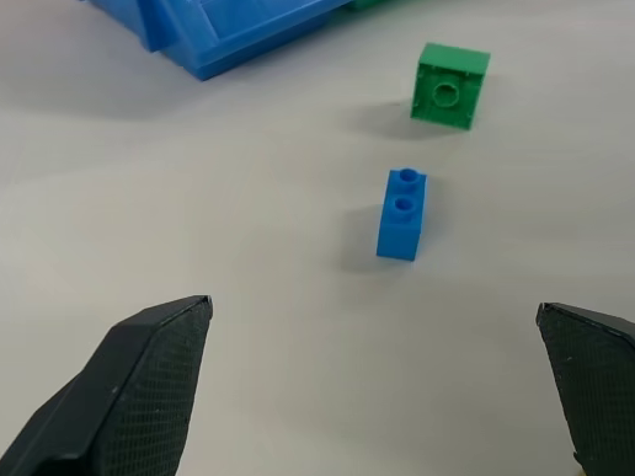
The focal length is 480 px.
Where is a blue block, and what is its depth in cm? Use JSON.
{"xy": [401, 212], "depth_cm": 18.1}
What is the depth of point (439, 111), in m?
0.241
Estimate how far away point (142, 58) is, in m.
0.286
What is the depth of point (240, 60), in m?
0.276
